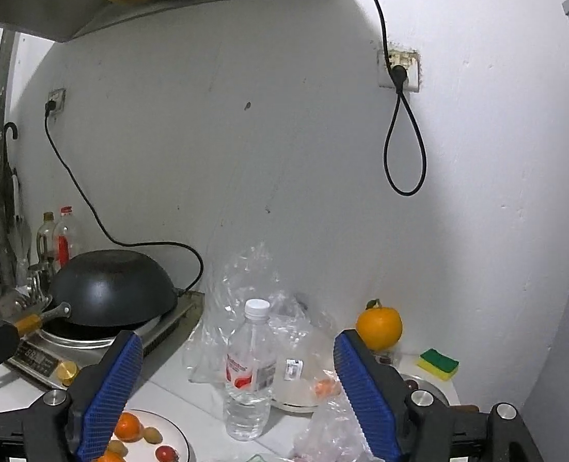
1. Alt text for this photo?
A kitchen counter with a dark wok on a cooker, a clear bottle, plastic bags and plates of food against a plain wall.
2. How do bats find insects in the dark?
Many bats use echolocation, making high-pitched calls and listening for the echoes.
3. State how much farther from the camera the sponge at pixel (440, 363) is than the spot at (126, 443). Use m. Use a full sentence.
The range offset of the sponge at pixel (440, 363) beyond the spot at (126, 443) is 0.267 meters.
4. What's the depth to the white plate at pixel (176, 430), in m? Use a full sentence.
In camera coordinates, the white plate at pixel (176, 430) has a depth of 0.372 meters.
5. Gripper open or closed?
It's open.
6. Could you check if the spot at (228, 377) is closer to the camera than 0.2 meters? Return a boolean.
false
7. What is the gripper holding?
The gripper doesn't appear to be holding anything.
